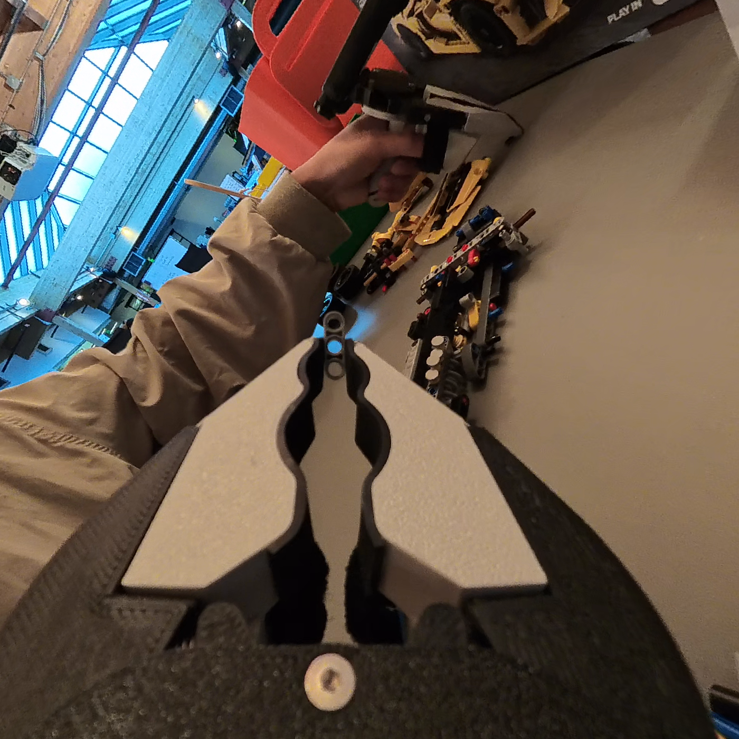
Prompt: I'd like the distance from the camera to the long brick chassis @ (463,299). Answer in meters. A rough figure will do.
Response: 0.31 meters

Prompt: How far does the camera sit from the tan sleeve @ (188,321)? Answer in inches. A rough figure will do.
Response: 19 inches

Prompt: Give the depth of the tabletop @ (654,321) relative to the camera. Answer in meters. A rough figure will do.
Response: 0.21 meters

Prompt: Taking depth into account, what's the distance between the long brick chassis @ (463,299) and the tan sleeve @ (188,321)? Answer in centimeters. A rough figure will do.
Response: 33 centimeters

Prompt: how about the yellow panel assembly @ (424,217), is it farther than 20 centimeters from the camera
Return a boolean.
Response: true

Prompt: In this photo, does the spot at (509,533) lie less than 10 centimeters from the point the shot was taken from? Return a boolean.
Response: true

